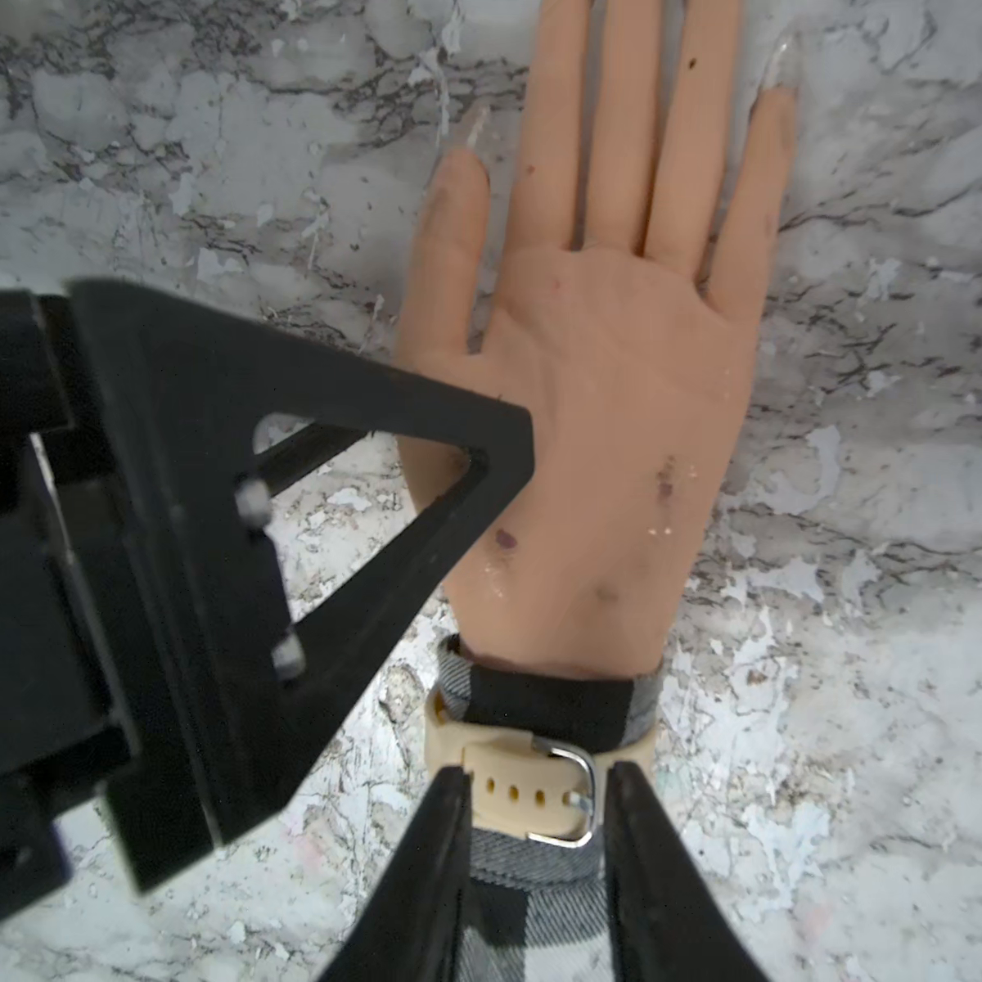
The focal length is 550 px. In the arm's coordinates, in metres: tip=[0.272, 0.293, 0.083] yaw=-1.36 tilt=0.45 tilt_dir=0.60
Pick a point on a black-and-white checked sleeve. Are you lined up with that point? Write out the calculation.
Black-and-white checked sleeve: pixel (542, 917)
Going straight down, the gripper lands at: (569, 652)
Offset right in the picture ~ 0.000 m
Offset up in the picture ~ -0.036 m
Picture right, in the arm's axes = (cos(yaw), sin(yaw)) = (cos(-1.36), sin(-1.36)) = (0.209, -0.978)
Picture up, in the arm's axes = (-sin(yaw), cos(yaw)) = (0.978, 0.209)
Move = offset right * picture right + offset up * picture up = 0.000 * (0.209, -0.978) + (-0.036) * (0.978, 0.209) = (-0.035, -0.008) m
Goal = tip + move = (0.272, 0.293) + (-0.035, -0.008) = (0.237, 0.285) m
Distance to move = sqrt((-0.035)**2 + (-0.008)**2) = 0.036 m
Lined up (within 0.02 m)? 0.036 >= 0.02, so no
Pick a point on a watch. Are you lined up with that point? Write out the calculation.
Watch: pixel (525, 795)
Going straight down, the gripper lands at: (569, 652)
Offset right in the picture ~ -0.003 m
Offset up in the picture ~ -0.011 m
Picture right, in the arm's axes = (cos(yaw), sin(yaw)) = (cos(-1.36), sin(-1.36)) = (0.209, -0.978)
Picture up, in the arm's axes = (-sin(yaw), cos(yaw)) = (0.978, 0.209)
Move = offset right * picture right + offset up * picture up = -0.003 * (0.209, -0.978) + (-0.011) * (0.978, 0.209) = (-0.011, 0.001) m
Goal = tip + move = (0.272, 0.293) + (-0.011, 0.001) = (0.261, 0.294) m
Distance to move = sqrt((-0.011)**2 + 0.001**2) = 0.011 m
Lined up (within 0.02 m)? 0.011 < 0.02, so yes
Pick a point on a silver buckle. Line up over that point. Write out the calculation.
Silver buckle: pixel (578, 800)
Going straight down, the gripper lands at: (569, 652)
Offset right in the picture ~ 0.008 m
Offset up in the picture ~ -0.011 m
Picture right, in the arm's axes = (cos(yaw), sin(yaw)) = (cos(-1.36), sin(-1.36)) = (0.209, -0.978)
Picture up, in the arm's axes = (-sin(yaw), cos(yaw)) = (0.978, 0.209)
Move = offset right * picture right + offset up * picture up = 0.008 * (0.209, -0.978) + (-0.011) * (0.978, 0.209) = (-0.009, -0.010) m
Goal = tip + move = (0.272, 0.293) + (-0.009, -0.010) = (0.263, 0.283) m
Distance to move = sqrt((-0.009)**2 + (-0.010)**2) = 0.013 m
Already lined up (within 0.02 m)? 0.013 < 0.02, so yes
